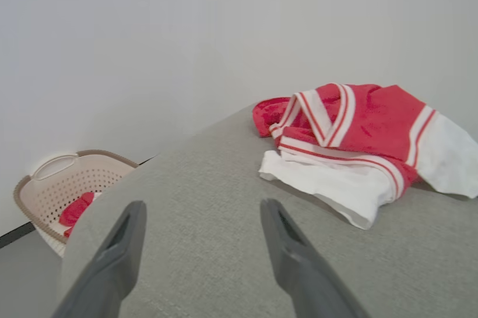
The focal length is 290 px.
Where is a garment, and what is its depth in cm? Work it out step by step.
Position in the image: (347, 126)
Edges: (276, 145), (477, 145)
Size in the image = 477 - 276 = 201 px
Physical size ~ 23.1 cm
Distance from the camera = focal length * physical size / size in the image = 290 * 23.1 / 201 = 33.3 cm
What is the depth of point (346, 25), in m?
0.581
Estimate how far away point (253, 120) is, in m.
0.413
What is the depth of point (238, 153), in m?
0.371
